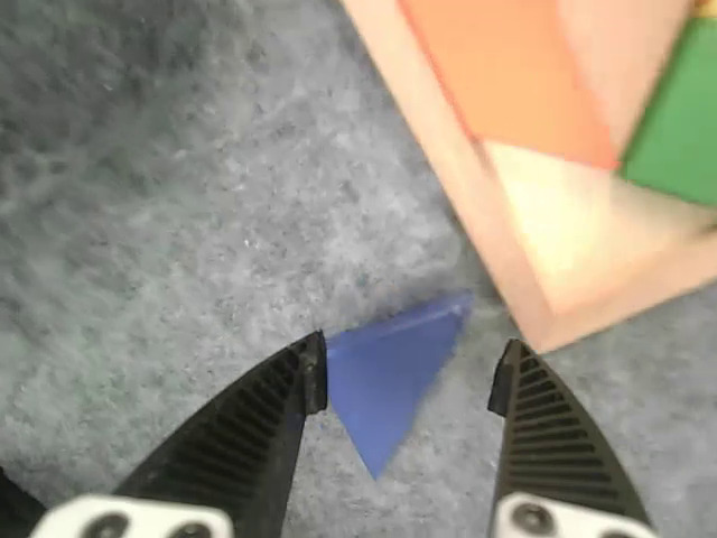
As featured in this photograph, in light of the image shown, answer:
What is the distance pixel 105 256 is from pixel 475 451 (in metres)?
0.124

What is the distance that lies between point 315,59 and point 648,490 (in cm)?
17.1

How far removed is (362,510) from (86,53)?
0.521ft

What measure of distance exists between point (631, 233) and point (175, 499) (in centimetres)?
11.8

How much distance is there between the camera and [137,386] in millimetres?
157

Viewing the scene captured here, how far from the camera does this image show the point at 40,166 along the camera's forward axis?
0.123 meters

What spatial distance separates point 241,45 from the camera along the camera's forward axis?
11.0cm

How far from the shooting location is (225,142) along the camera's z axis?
0.392 feet

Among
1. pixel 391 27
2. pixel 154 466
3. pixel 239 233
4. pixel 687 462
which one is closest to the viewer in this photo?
pixel 154 466

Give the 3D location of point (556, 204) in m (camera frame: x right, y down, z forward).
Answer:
(0.050, -0.015, 0.126)

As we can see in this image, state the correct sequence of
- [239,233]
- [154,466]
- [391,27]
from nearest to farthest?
[154,466] < [391,27] < [239,233]

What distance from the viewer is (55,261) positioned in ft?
0.448

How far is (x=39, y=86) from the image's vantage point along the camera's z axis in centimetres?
11.5

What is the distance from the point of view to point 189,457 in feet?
0.276

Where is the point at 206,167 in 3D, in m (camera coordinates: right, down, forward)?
(-0.035, -0.023, 0.122)

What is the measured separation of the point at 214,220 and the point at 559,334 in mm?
96

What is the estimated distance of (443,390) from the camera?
6.02 inches

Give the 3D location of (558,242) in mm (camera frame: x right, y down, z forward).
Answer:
(52, -5, 130)

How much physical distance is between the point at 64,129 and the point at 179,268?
43 millimetres

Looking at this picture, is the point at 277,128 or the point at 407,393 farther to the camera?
the point at 407,393

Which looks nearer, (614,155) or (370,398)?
(614,155)

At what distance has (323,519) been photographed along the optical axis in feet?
0.588

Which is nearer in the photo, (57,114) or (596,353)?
(57,114)
